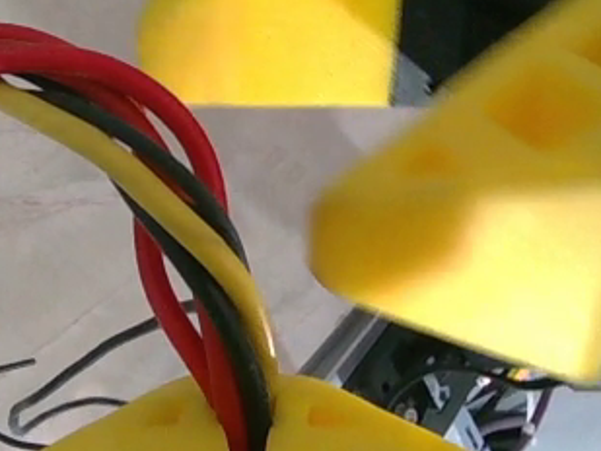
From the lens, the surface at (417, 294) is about 9 cm away.
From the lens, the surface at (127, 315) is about 33 cm away.
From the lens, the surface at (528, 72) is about 9 cm away.
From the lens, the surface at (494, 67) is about 9 cm away.
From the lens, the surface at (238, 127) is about 39 cm away.
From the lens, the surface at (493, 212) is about 8 cm away.
